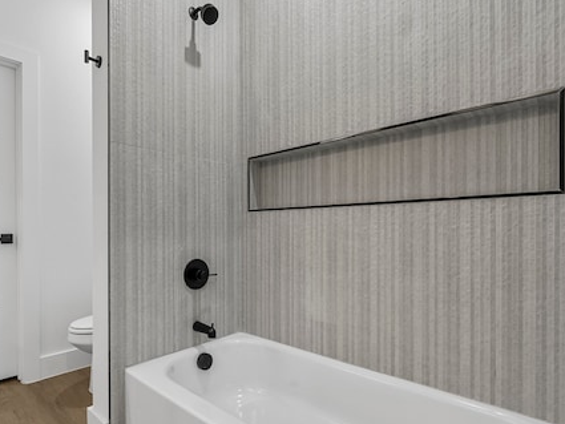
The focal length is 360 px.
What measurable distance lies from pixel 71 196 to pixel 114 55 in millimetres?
1282

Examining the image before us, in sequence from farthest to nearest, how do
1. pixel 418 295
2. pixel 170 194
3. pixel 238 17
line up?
pixel 238 17 → pixel 170 194 → pixel 418 295

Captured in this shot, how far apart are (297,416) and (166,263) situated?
0.90 metres

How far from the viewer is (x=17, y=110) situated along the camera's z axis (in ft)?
7.11

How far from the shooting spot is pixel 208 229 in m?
1.84

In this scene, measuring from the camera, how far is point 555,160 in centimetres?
124

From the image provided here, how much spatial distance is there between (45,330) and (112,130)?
5.12 feet

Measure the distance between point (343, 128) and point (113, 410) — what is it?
158 cm

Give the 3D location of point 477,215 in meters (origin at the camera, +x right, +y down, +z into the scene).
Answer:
(0.65, 0.02, 1.32)

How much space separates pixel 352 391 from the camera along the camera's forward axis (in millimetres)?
1485

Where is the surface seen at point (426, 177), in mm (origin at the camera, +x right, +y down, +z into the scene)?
(532, -125, 1472)

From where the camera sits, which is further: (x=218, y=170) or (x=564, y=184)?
(x=218, y=170)

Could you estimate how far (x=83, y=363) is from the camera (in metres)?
2.34

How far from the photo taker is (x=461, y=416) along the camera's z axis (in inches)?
49.5

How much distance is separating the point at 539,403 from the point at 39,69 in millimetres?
3010

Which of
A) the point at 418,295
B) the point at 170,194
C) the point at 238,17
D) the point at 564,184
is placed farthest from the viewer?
the point at 238,17

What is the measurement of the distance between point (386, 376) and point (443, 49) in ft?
4.08

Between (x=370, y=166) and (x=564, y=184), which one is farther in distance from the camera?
(x=370, y=166)

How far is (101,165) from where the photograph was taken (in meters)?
1.50

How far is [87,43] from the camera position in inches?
99.2

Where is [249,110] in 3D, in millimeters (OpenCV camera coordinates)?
(-199, -558, 2052)

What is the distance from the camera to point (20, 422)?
1.60 meters

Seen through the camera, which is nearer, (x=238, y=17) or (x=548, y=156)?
(x=548, y=156)
